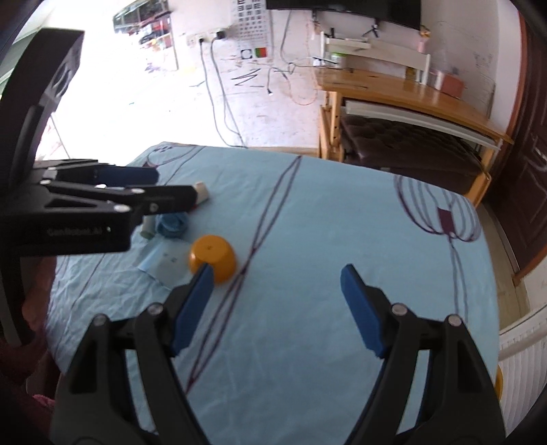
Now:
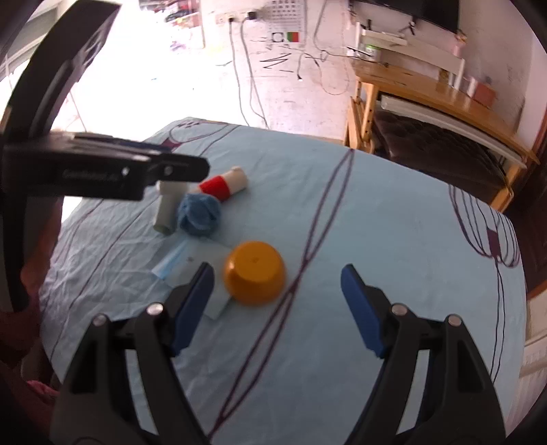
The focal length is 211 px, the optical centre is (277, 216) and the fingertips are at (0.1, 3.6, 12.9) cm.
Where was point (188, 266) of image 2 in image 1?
[164, 259]
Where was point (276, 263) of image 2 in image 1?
[225, 249]
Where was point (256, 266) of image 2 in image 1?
[210, 252]
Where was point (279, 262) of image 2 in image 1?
[227, 248]
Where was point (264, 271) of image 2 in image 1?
[215, 256]
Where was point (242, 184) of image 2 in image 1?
[205, 195]
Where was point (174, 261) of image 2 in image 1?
[153, 257]
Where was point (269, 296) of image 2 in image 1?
[224, 277]
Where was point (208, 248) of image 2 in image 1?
[178, 245]
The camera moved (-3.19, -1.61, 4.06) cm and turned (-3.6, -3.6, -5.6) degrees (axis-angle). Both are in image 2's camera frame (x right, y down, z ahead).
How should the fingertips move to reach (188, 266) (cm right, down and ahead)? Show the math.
Match in image 1: (164, 259)
Lens distortion: large, but it mostly cancels out here
Without the rotation = (164, 259) rotated by (3.6, 3.6, 5.6) degrees = (179, 234)
Shift in y = 234 − 266 = -32 px
Pixels from centre = 234 − 216 = 18 px
Depth = (focal length × move down − pixels from centre × move ahead) ÷ shift = (211 × (-1.61) − 18 × 4.06) ÷ (-32) = (-339.71 − 73.08) ÷ (-32) = -412.79 ÷ (-32) = 12.9 cm
Right of the camera ≈ -5.9 cm
Down from the camera ≈ 3.4 cm
Offset = (right, down, depth) − fingertips = (-5.9, 3.4, 12.9) − (0.1, 3.6, 12.9) = (-6.0, -0.2, 0.0) cm
Between the fingers? no
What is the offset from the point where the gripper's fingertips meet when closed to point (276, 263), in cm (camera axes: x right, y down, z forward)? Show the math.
Match in image 1: (225, 249)
Lens distortion: small
Without the rotation = (225, 249) rotated by (3.6, 3.6, 5.6) degrees = (237, 231)
Shift in x = 237 − 276 = -39 px
Pixels from centre = 237 − 277 = -40 px
Depth = (focal length × move right − pixels from centre × move ahead) ÷ shift = (211 × (-3.19) − (-40) × 4.06) ÷ (-39) = (-673.09 − (-162.4)) ÷ (-39) = -510.69 ÷ (-39) = 13.1 cm
Right of the camera = (x − centre x) × depth ÷ focal length = (276 − 277) × 13.1 ÷ 211 = -0.1 cm
Down from the camera = (y − centre y) × depth ÷ focal length = (263 − 216) × 13.1 ÷ 211 = 2.9 cm
Offset = (right, down, depth) − fingertips = (-0.1, 2.9, 13.1) − (0.1, 3.6, 12.9) = (-0.2, -0.7, 0.2) cm
Between the fingers? yes
